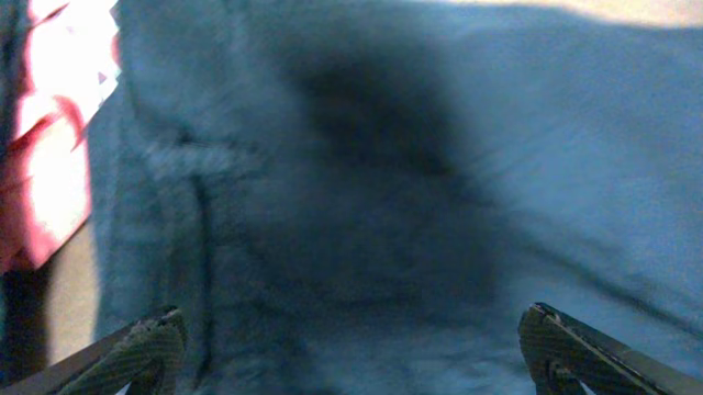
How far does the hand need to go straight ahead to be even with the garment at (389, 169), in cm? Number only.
11.7
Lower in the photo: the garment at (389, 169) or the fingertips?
the fingertips
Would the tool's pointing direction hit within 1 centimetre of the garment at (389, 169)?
nope
